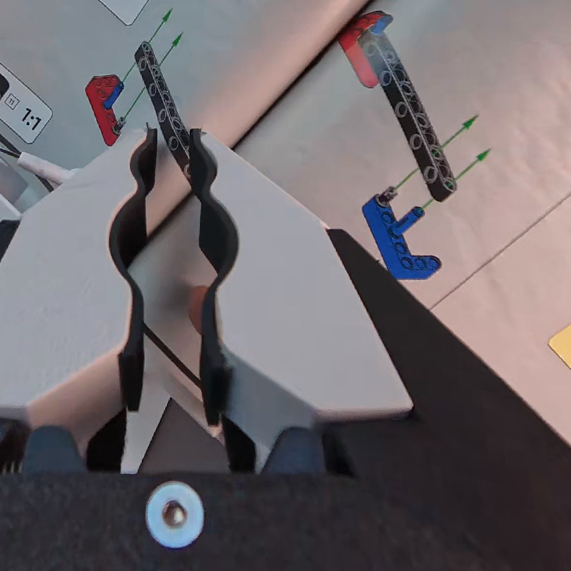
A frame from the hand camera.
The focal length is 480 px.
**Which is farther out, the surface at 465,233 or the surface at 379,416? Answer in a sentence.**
That's the surface at 465,233.

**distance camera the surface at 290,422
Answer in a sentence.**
Its depth is about 7.4 cm.

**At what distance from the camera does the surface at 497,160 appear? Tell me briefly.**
Approximately 15.3 cm.

